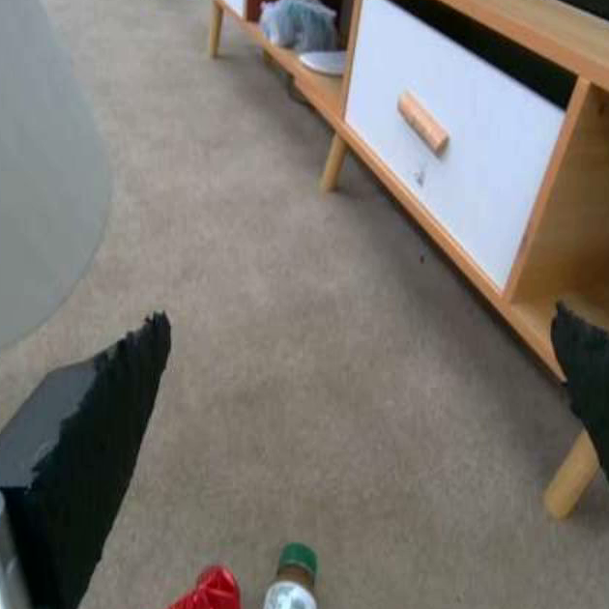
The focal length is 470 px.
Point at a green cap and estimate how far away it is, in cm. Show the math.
Pixel: (298, 554)
Opposite edges: (282, 553), (316, 563)
Size in the image = √((316 - 282)² + (563 - 553)²) = 35 px
True size ≈ 3.6 cm
Distance from the camera = focal length × true size / size in the image = 470 × 3.6 / 35 = 48.3 cm
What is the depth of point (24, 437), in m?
0.08
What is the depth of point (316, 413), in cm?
67.8
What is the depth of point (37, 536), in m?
0.07
